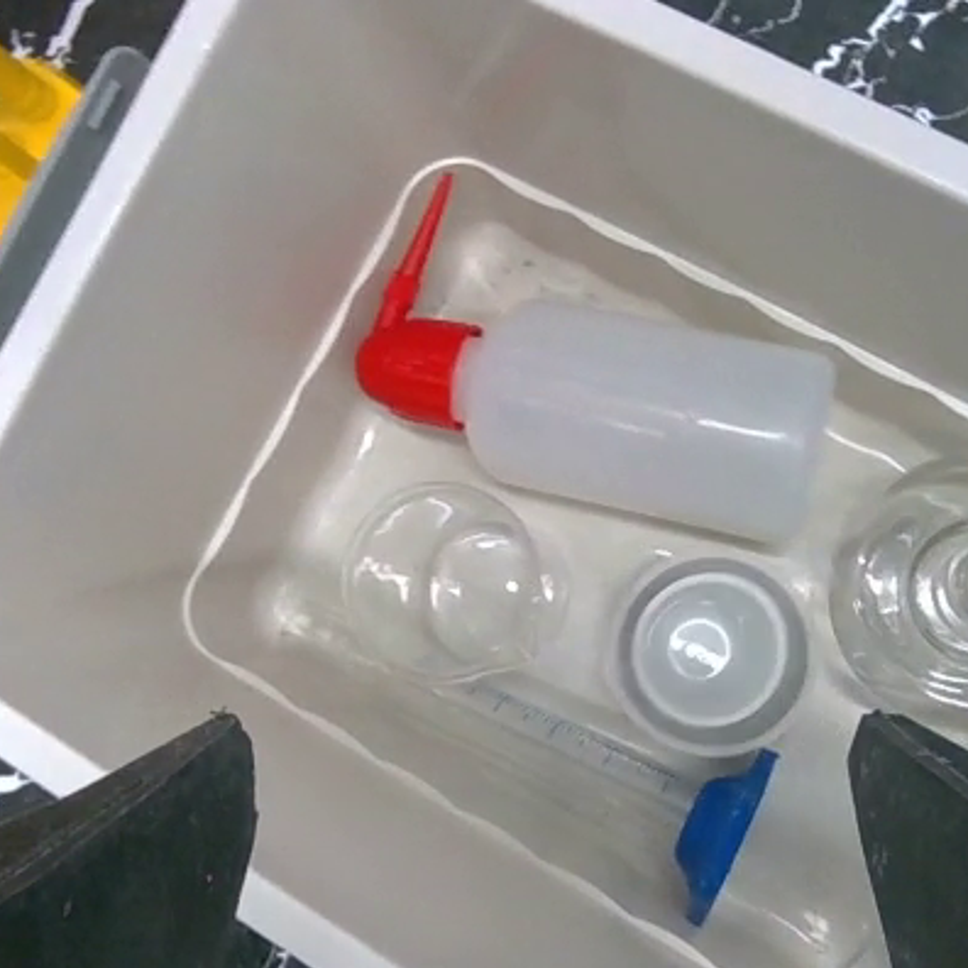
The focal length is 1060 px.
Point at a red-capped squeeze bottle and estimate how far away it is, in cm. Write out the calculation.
Pixel: (644, 424)
Endpoints: (390, 286), (810, 490)
Apparent size = √((810 - 390)² + (490 - 286)²) = 467 px
Physical size ≈ 14.6 cm
Distance from the camera = focal length × physical size / apparent size = 1060 × 14.6 / 467 = 33.1 cm
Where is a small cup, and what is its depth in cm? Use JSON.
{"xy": [710, 646], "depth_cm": 34.9}
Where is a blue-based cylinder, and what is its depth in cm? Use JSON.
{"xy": [724, 834], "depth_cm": 31.6}
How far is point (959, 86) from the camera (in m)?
0.356
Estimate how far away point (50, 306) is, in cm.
23.8
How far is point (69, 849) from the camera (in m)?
0.094
